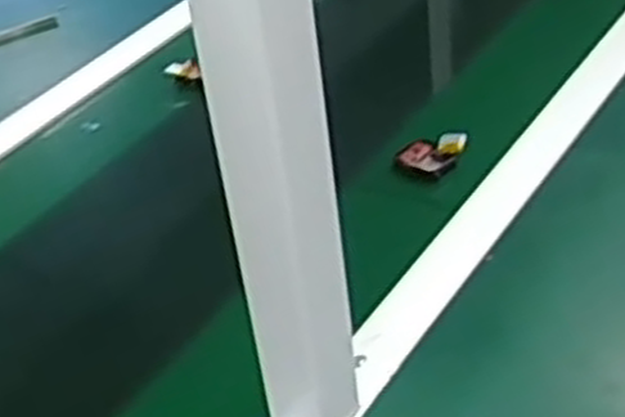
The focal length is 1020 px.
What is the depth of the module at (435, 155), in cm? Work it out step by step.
Opposite edges: (394, 164), (466, 148)
True size ≈ 6.1 cm
Size in the image = √((466 - 394)² + (164 - 148)²) = 74 px
Distance from the camera = focal length · true size / size in the image = 1020 · 6.1 / 74 = 84.1 cm
